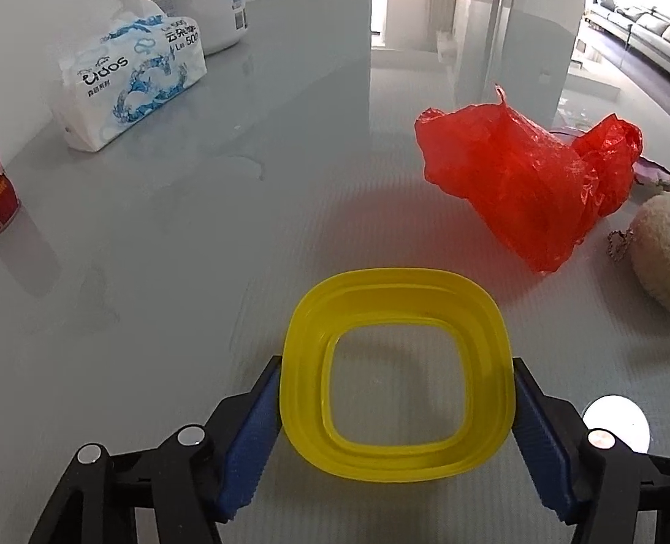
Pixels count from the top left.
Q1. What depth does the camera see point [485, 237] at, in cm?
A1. 18.8 centimeters.

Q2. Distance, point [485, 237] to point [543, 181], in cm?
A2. 7.4 centimeters.

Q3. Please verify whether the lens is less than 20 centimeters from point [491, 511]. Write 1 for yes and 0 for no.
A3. 1

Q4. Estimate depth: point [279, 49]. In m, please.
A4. 0.417 meters.

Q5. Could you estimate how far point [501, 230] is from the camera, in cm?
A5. 13.6 centimeters.

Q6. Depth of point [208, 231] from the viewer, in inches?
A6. 8.1 inches.

